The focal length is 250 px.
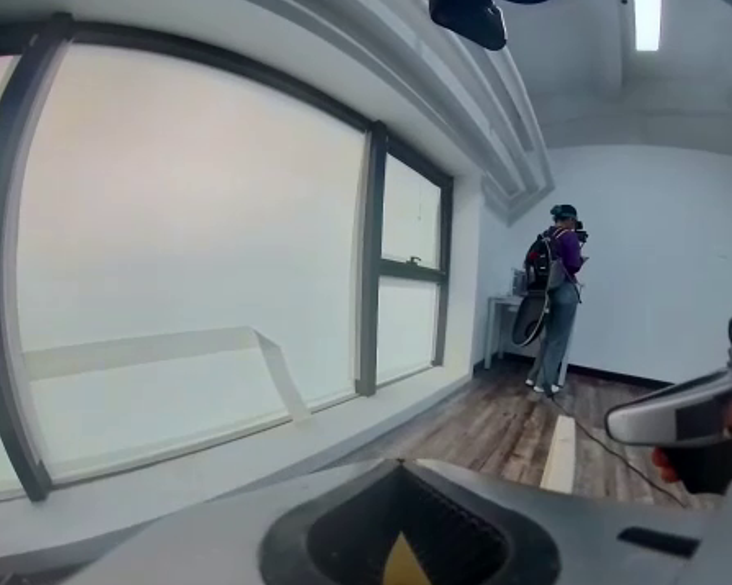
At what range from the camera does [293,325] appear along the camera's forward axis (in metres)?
1.204

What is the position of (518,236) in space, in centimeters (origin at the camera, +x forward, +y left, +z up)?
(258.1, -175.4, 70.7)

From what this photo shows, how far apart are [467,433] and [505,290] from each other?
202.6 centimetres

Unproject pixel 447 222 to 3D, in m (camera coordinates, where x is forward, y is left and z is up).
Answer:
(2.098, -0.708, 0.637)

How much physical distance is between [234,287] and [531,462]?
5.082 feet

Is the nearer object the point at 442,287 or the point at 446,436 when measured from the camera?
the point at 446,436

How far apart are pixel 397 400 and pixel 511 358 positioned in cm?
194.3

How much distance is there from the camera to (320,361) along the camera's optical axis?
1.315 m

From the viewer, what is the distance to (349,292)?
1.460m

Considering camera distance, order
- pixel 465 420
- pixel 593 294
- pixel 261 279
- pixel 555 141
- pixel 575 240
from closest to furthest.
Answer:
pixel 261 279, pixel 465 420, pixel 575 240, pixel 593 294, pixel 555 141

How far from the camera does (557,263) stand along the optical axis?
4.936 feet

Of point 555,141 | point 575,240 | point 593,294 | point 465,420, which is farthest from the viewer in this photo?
point 555,141

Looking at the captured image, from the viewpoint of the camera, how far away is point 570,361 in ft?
6.723

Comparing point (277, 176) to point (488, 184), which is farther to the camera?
point (488, 184)

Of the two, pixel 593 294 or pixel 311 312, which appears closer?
pixel 311 312

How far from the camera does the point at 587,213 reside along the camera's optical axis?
2019 millimetres

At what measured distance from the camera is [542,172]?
2.053 m

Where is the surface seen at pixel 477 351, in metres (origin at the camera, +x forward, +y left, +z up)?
(2.075, -1.026, -0.528)

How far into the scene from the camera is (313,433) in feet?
3.351

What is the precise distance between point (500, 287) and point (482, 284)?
2.017ft

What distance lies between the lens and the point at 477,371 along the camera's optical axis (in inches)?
84.70

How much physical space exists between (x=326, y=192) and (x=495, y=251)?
1822 millimetres

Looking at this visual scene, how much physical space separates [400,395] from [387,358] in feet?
0.999
